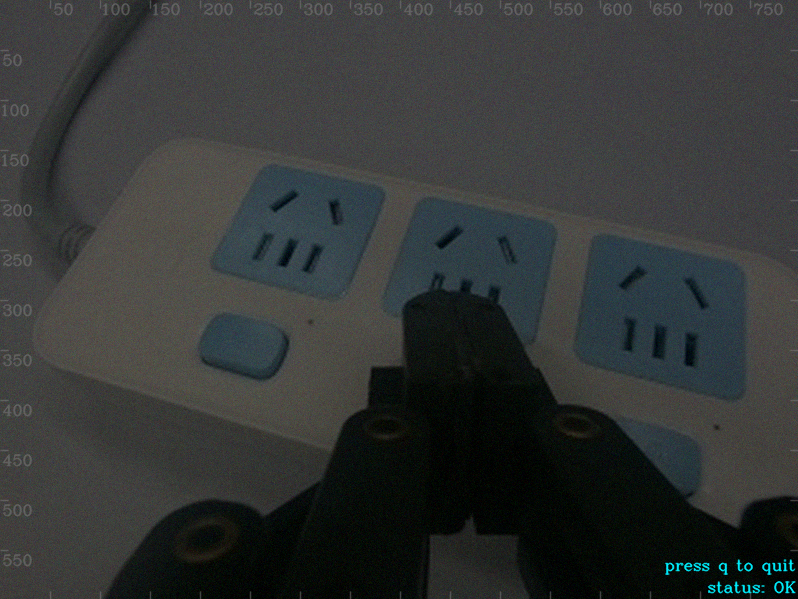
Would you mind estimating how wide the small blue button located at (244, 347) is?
1.3 cm.
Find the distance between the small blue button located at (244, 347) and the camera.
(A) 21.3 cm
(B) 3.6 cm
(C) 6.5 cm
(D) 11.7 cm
(D)
